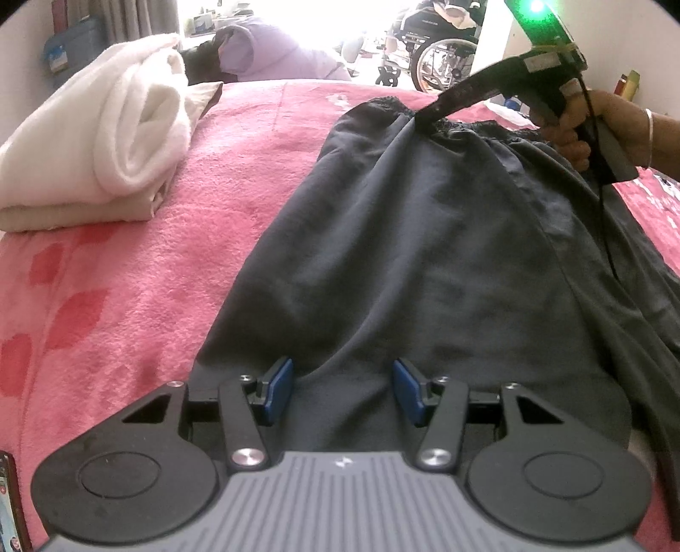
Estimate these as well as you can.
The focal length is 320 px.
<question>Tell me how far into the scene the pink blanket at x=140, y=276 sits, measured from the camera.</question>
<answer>~17.6 centimetres</answer>
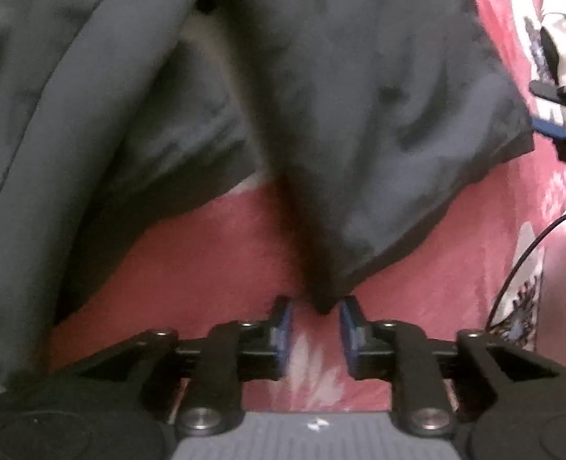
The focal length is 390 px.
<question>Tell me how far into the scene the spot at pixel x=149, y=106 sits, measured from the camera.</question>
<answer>~10.3 centimetres</answer>
